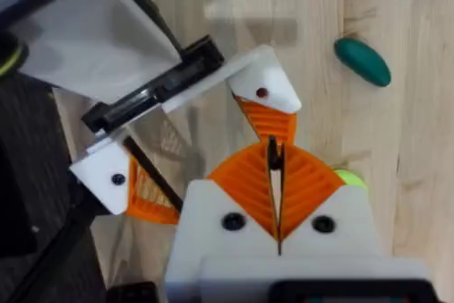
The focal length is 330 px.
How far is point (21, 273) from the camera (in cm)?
140.0
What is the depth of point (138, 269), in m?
0.480
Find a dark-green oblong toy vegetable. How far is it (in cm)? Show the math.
Pixel: (362, 61)
Edges: (335, 40), (391, 79)
Size in pixels = sqrt((391 - 335)^2 + (79 - 40)^2) = 68 px
Actual size: about 9.0 cm
Depth = focal length * actual size / size in pixels = 330 * 9.0 / 68 = 43.7 cm
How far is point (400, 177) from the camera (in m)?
0.508
